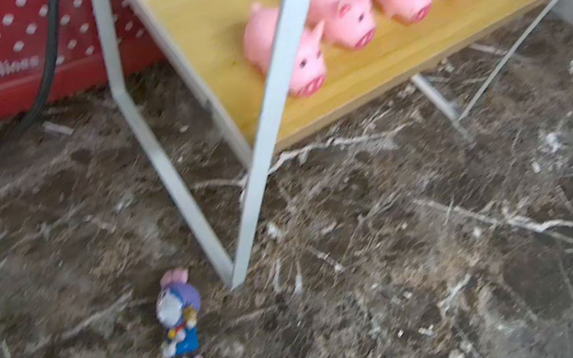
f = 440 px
Q: is the point at (386, 116) further away than 80 centimetres from cam
A: no
Q: Give me the range from the camera to the point at (196, 233). Round it. Say it as you would aloud.
A: thirty-five centimetres
Q: From this vantage point, how far off is the point at (346, 203)? Round it. Say it as you would aloud.
A: thirty-nine centimetres
Q: Compute the depth of the point at (4, 124) in camera coordinates. Round it. Say it as you would aloud.
A: thirty-seven centimetres
Q: Which is at less depth: the point at (193, 179) or the point at (484, 76)?
A: the point at (193, 179)
Q: how far away is the point at (480, 182) from the camera in this shot
Round it. Say it as you would aloud.
A: forty-two centimetres
Q: Give the 3D distance separating the point at (484, 76) and the point at (196, 233). Round it. Say it as you would aloud.
A: thirty-seven centimetres
Q: Judging from the image, how far is the point at (4, 124) from the point at (480, 182)? Round it. Say it as you would aloud.
A: forty-three centimetres
